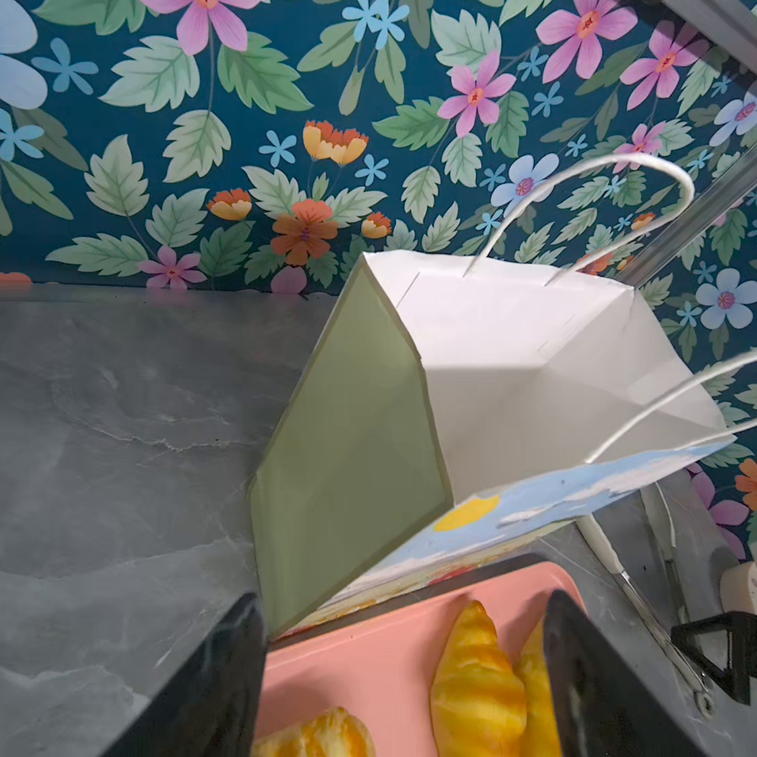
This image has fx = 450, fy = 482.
> Looking at the wrist camera feed, what's the up/down separation between the tray at (362,655) and the gripper's pointing line? Round it. Use a full sentence.
According to the wrist camera, the tray at (362,655) sits relative to the claw's center line at 0.27 m down.
> Is the croissant at (475,678) positioned less than 0.5 m from the arm's fingertips?
yes
> if the hand moves 0.2 m straight ahead, does it still fall short of the tray at (362,655)
no
> Relative to the gripper, is the tray at (362,655) on the left?
yes
